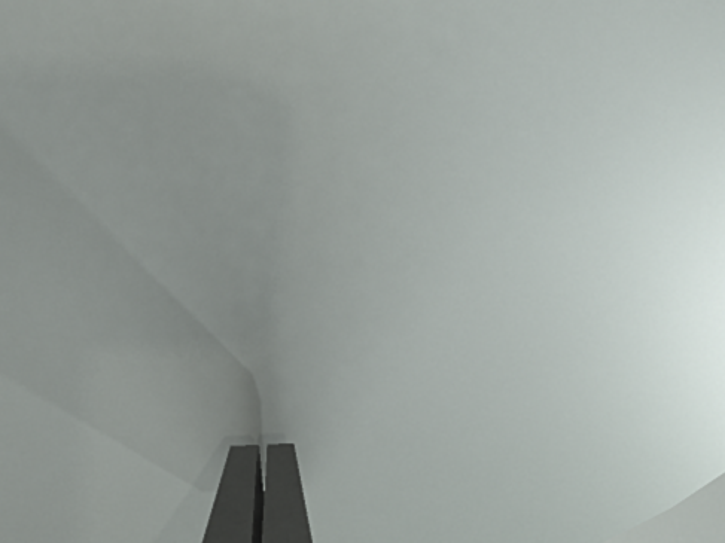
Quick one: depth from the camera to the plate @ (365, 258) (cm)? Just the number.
12.3

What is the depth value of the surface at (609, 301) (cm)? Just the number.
12.8

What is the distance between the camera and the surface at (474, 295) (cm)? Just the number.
12.7

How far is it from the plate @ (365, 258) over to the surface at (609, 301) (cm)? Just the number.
2.7

